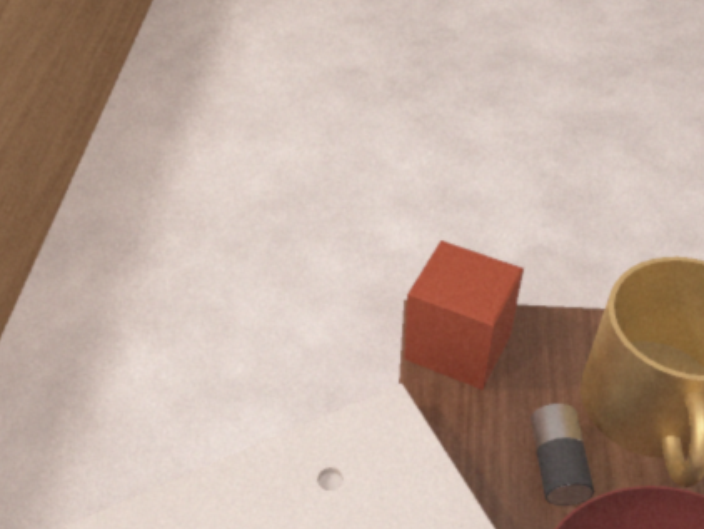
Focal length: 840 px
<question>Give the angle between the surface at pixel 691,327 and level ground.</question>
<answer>90°</answer>
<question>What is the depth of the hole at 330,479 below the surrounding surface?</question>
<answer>0.006 metres</answer>
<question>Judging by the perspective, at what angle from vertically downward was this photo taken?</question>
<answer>43°</answer>
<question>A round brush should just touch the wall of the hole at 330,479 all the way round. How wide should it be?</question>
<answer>0.014 metres</answer>
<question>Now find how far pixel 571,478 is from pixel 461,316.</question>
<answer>0.104 metres</answer>
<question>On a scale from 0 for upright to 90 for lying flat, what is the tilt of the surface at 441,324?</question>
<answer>0°</answer>
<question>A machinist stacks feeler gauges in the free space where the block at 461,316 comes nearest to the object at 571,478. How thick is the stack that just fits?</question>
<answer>0.036 metres</answer>
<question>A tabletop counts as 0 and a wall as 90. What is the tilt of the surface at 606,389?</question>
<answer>90°</answer>
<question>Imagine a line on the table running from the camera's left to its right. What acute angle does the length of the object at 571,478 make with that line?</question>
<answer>88°</answer>
